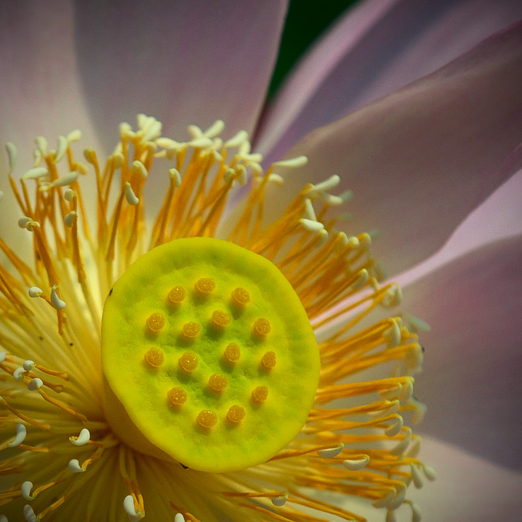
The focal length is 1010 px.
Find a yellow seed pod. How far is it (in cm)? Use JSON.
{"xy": [207, 357], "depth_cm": 12.6}
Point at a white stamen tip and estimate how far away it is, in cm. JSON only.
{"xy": [291, 162], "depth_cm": 14.2}
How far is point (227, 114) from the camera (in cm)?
15.5
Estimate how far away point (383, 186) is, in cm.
14.9
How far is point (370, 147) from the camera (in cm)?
14.7
